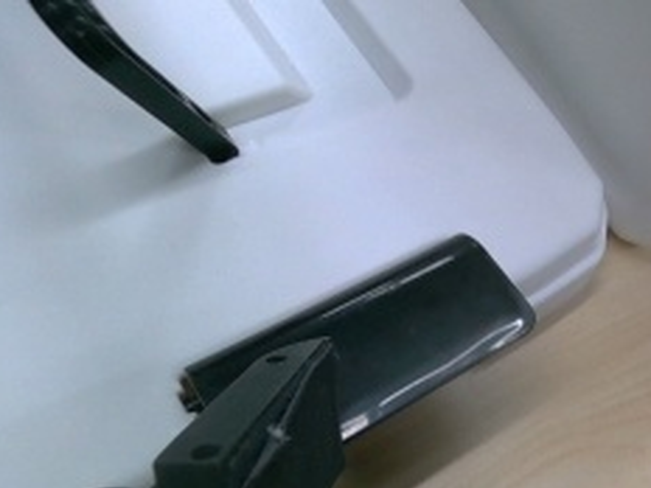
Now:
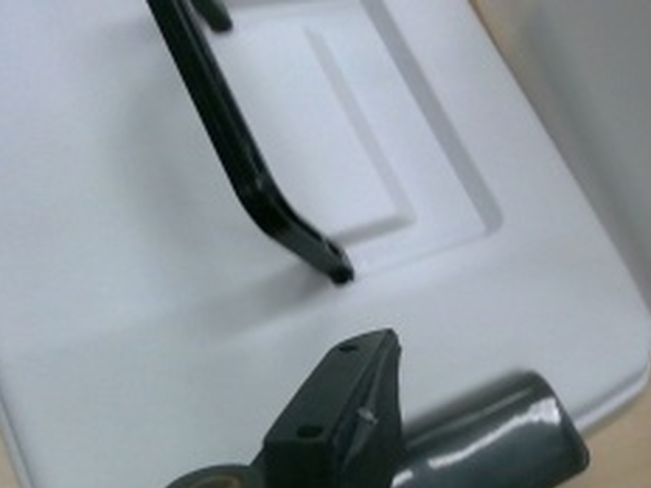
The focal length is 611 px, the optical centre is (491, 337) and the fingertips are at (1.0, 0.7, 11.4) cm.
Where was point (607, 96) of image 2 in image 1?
out of view
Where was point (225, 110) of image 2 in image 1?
out of view
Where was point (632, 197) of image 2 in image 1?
[560, 48]
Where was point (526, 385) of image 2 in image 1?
[454, 249]
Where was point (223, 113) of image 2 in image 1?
out of view
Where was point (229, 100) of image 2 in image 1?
out of view
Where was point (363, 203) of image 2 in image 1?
[244, 76]
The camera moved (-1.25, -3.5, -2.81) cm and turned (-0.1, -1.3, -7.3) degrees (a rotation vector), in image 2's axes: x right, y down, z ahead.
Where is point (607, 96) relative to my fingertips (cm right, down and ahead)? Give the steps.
In image 1: out of view, so can't triangulate
Estimated depth: about 20.1 cm
Right of the camera = (x - centre x) * depth / focal length = (607 - 491) * 20.1 / 611 = 3.8 cm
Down from the camera = (y - centre y) * depth / focal length = (96 - 337) * 20.1 / 611 = -7.9 cm
From the fingertips = (right, down, depth) - fingertips = (3.8, -7.9, 20.1) - (1.0, 0.7, 11.4) = (2.8, -8.6, 8.7) cm
Would closing now pinch that exact spot? no
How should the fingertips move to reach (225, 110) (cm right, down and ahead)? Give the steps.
In image 1: out of view, so can't triangulate
Estimated depth: about 13.6 cm
Right of the camera = (x - centre x) * depth / focal length = (225 - 491) * 13.6 / 611 = -5.9 cm
Down from the camera = (y - centre y) * depth / focal length = (110 - 337) * 13.6 / 611 = -5.1 cm
From the fingertips = (right, down, depth) - fingertips = (-5.9, -5.1, 13.6) - (1.0, 0.7, 11.4) = (-6.9, -5.8, 2.2) cm
Would closing now pinch that exact spot? no
